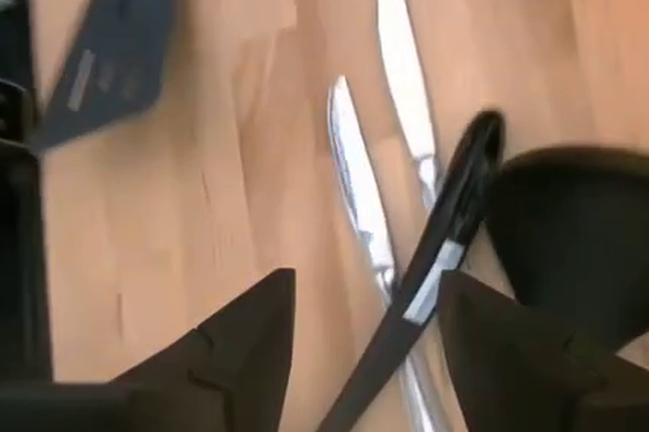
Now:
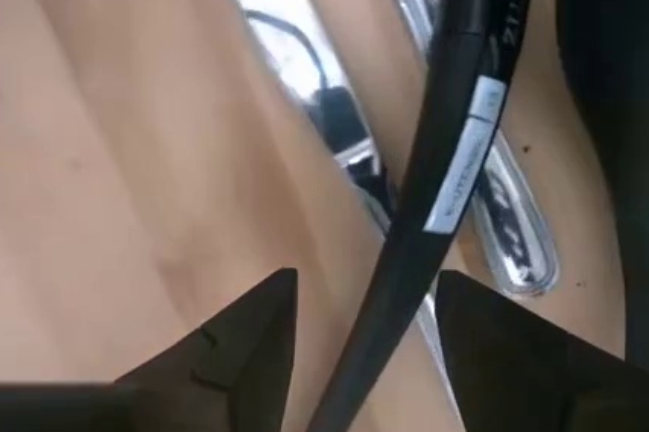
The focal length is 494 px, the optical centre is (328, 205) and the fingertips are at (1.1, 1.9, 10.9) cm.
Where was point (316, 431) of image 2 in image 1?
out of view
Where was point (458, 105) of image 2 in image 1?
[429, 252]
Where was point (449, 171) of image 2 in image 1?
[422, 286]
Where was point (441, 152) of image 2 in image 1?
[419, 274]
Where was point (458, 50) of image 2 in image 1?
[438, 223]
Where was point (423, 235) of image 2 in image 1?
[402, 319]
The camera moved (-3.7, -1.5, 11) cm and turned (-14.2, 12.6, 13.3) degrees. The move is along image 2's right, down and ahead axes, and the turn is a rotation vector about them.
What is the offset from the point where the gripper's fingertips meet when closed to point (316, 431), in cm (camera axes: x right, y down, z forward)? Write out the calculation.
Same point in image 1: out of view, so can't triangulate
Depth ≈ 15.5 cm
Right of the camera = (x − centre x) × depth / focal length = (316 − 328) × 15.5 / 494 = -0.4 cm
Down from the camera = (y − centre y) × depth / focal length = (431 − 205) × 15.5 / 494 = 7.1 cm
Offset = (right, down, depth) − fingertips = (-0.4, 7.1, 15.5) − (1.1, 1.9, 10.9) = (-1.5, 5.2, 4.6) cm
Between the fingers? no
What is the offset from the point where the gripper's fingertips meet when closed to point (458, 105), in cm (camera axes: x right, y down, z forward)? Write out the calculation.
Same point in image 1: (429, 252)
Lens distortion: small
Corrected for the turn = (429, 252) rotated by (14.2, -12.6, -13.3) degrees = (314, 118)
Parallax in x = 314 − 458 = -144 px
Pixels from centre = 314 − 328 = -14 px
Depth = (focal length × move right − pixels from centre × move ahead) / parallax = (494 × (-3.7) − (-14) × 11) / (-144) = (-1827.8 − (-154)) / (-144) = -1673.8 / (-144) = 11.6 cm
Right of the camera = (x − centre x) × depth / focal length = (458 − 328) × 11.6 / 494 = 3.1 cm
Down from the camera = (y − centre y) × depth / focal length = (105 − 205) × 11.6 / 494 = -2.3 cm
Offset = (right, down, depth) − fingertips = (3.1, -2.3, 11.6) − (1.1, 1.9, 10.9) = (2.0, -4.2, 0.7) cm
Between the fingers? no
